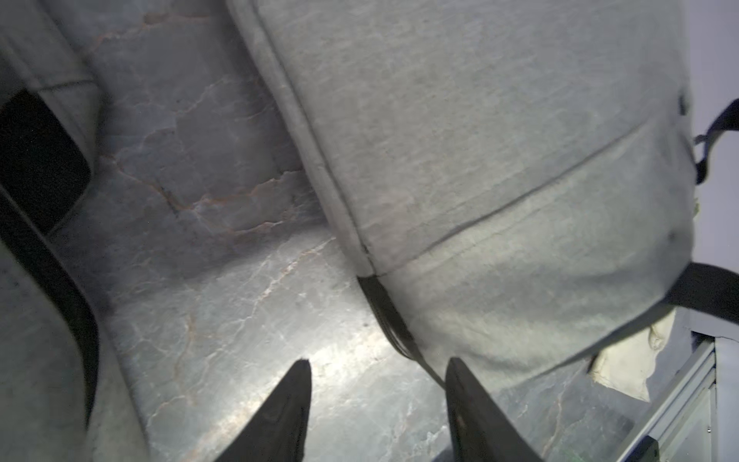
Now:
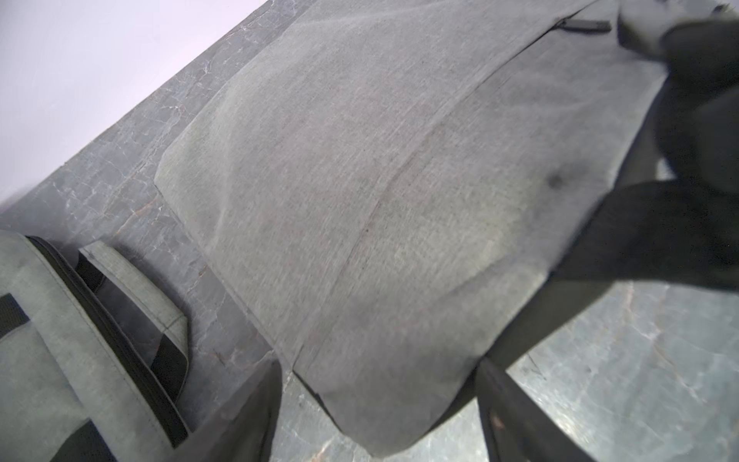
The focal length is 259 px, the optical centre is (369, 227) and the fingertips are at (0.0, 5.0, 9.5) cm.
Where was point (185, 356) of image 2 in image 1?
[87, 160]
